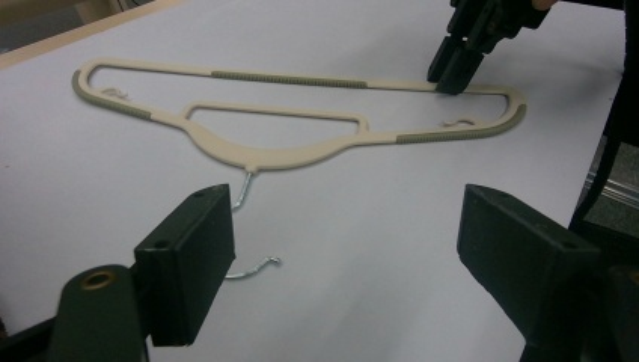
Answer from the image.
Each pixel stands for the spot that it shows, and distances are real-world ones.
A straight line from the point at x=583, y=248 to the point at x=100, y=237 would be 23.0cm long.
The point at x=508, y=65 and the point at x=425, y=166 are 18.4cm apart.
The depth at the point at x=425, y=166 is 23.8cm.
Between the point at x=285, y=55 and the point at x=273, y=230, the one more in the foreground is the point at x=273, y=230.
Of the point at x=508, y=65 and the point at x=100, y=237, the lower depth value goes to the point at x=100, y=237.
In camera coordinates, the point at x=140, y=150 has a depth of 24.9cm.
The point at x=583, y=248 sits 6.5cm from the camera.
